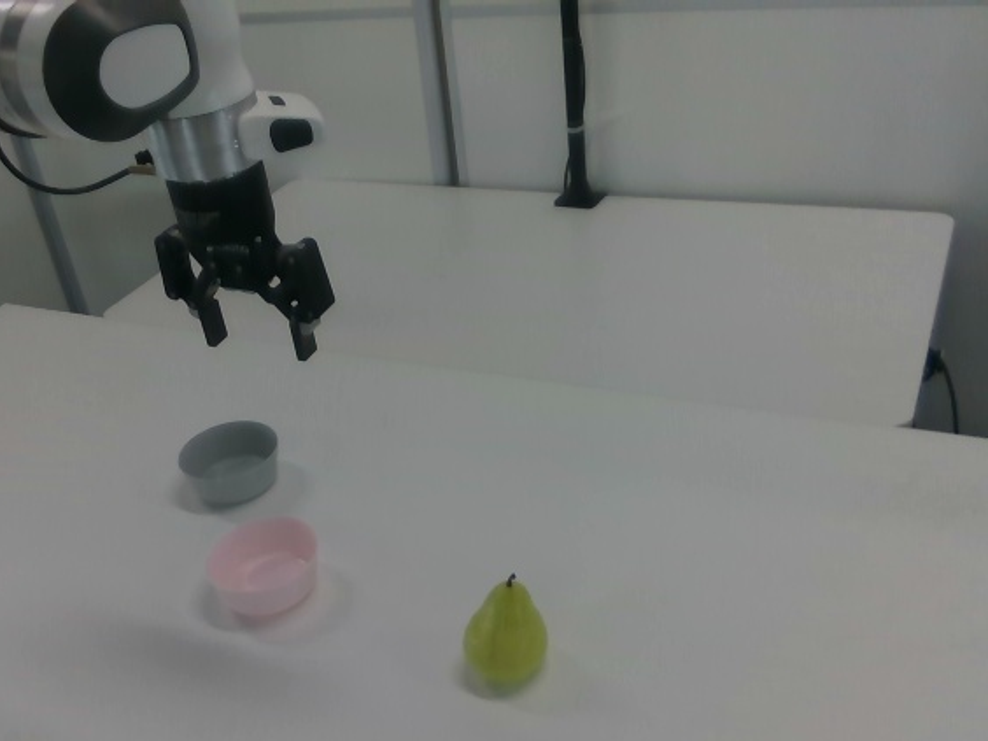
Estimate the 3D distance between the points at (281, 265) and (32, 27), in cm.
26.8
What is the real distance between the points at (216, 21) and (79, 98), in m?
0.123
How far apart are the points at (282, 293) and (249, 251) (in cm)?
4.2
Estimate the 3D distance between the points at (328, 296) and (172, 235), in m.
0.142
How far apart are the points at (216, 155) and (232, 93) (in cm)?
4.4
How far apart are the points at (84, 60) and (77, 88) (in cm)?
1.7
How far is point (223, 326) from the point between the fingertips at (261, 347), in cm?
4.5
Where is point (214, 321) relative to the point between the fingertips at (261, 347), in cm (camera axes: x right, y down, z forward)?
-4.2, -2.3, 0.6
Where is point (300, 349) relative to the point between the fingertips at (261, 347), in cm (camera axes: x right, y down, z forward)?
3.7, 0.4, -3.5
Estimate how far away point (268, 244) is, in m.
0.829
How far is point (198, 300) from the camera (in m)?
0.890
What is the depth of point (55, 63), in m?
0.645
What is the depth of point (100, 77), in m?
0.654
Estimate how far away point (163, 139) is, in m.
0.759
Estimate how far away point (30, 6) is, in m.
0.662
